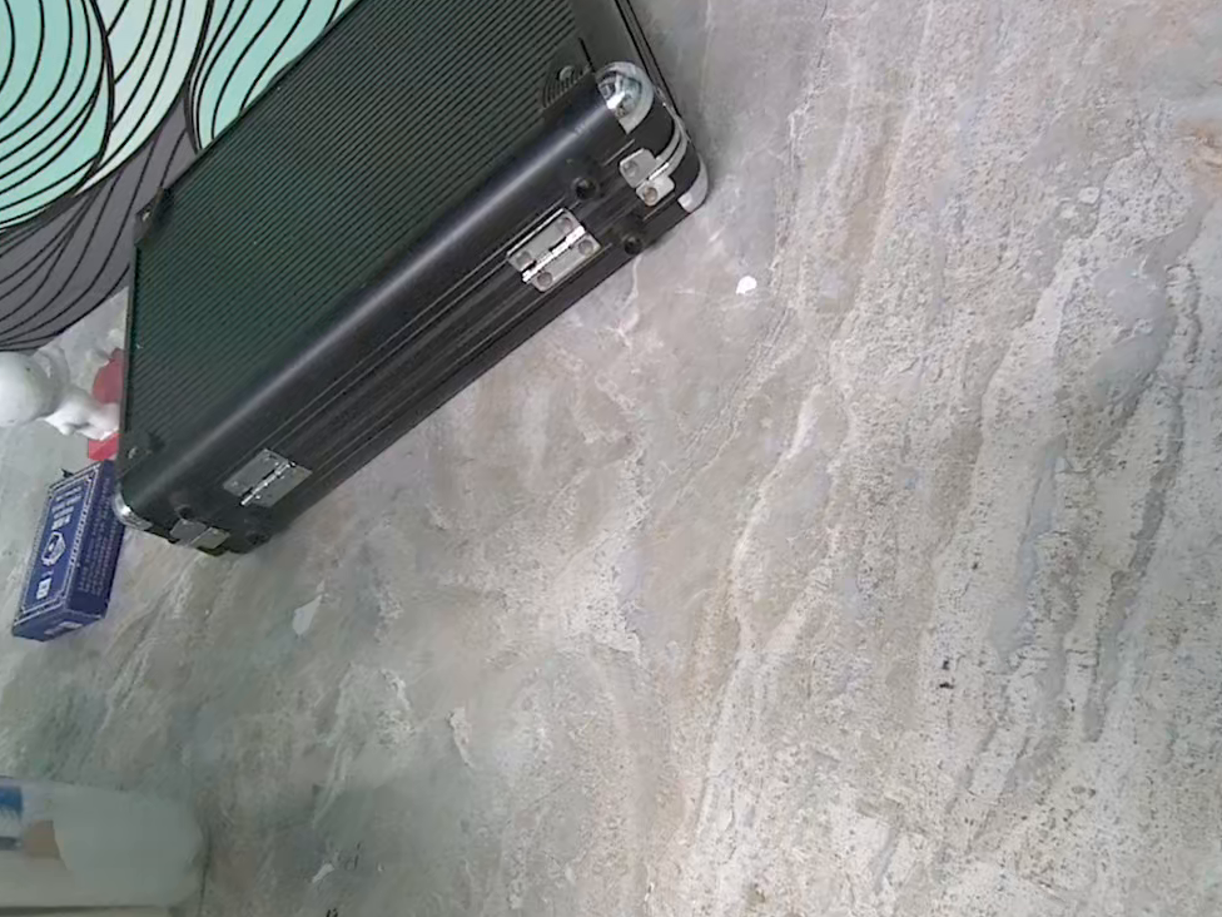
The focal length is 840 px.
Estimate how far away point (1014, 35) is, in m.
0.31
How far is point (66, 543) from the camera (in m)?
0.49
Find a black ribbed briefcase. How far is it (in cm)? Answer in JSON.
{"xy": [465, 159], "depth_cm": 33.5}
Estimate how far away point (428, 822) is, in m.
0.32
